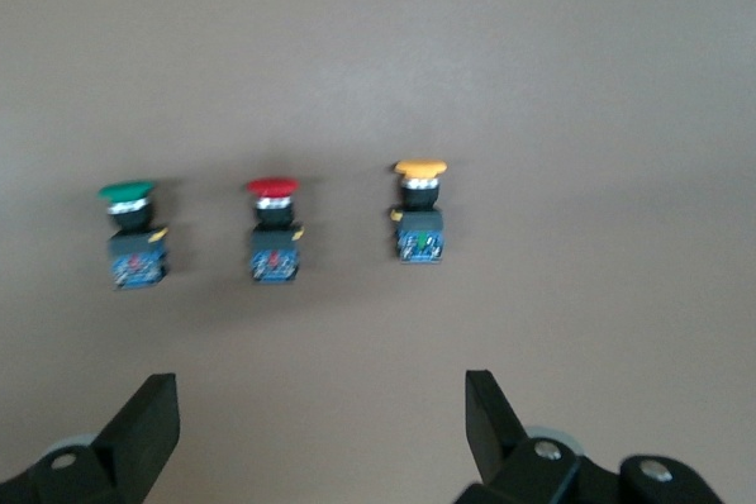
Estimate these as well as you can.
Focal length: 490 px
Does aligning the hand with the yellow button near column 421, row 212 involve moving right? yes
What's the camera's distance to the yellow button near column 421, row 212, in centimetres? 38.9 cm
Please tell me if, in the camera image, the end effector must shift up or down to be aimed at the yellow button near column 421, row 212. up
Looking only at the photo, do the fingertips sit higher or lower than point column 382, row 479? higher
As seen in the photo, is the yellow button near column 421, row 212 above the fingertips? yes
